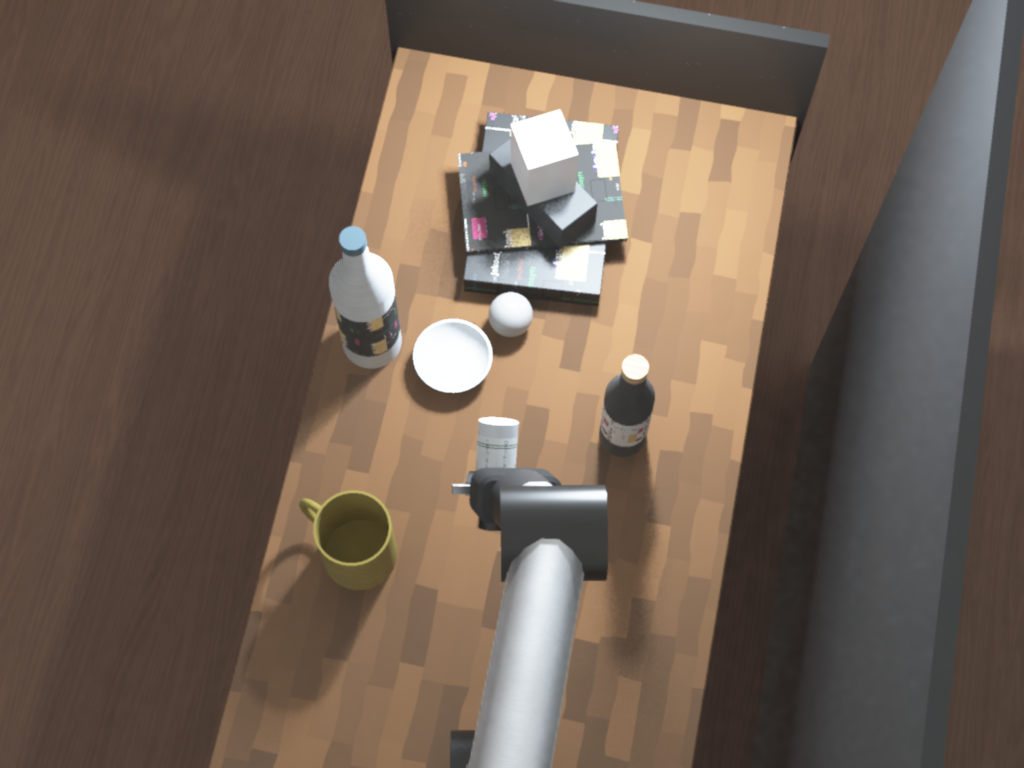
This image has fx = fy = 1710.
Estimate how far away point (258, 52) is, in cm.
337.8
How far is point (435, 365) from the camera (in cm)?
219.2
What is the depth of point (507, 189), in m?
2.224
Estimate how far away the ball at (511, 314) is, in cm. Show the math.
Physical size ≈ 5.4 cm
Edge pixels: (511, 293), (511, 336)
Size in the image = 336 - 293 = 43 px
Depth = focal length * physical size / size in the image = 1710 * 5.4 / 43 = 214.7 cm
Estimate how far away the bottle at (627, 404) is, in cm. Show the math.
Physical size ≈ 5.8 cm
Edge pixels: (604, 401), (652, 409)
Size in the image = sqrt((652 - 604)^2 + (409 - 401)^2) = 49 px
Depth = focal length * physical size / size in the image = 1710 * 5.8 / 49 = 202.4 cm
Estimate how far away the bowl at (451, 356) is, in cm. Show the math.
Physical size ≈ 9.6 cm
Edge pixels: (426, 382), (479, 329)
Size in the image = sqrt((479 - 426)^2 + (382 - 329)^2) = 75 px
Depth = focal length * physical size / size in the image = 1710 * 9.6 / 75 = 218.9 cm
